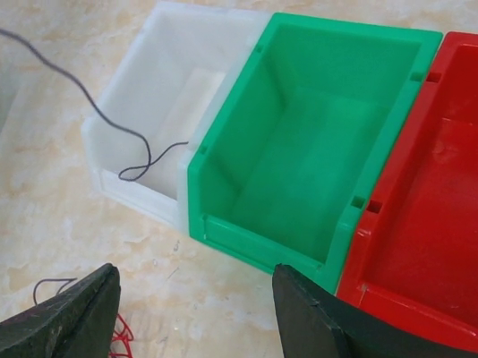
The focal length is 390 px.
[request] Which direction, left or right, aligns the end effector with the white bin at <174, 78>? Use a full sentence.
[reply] In this image, the white bin at <174, 78> sits on the gripper's left.
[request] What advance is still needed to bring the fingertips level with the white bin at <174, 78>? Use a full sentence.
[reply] The axial distance from the jaws to the white bin at <174, 78> is 28.1 cm.
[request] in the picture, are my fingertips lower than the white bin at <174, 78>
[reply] Yes.
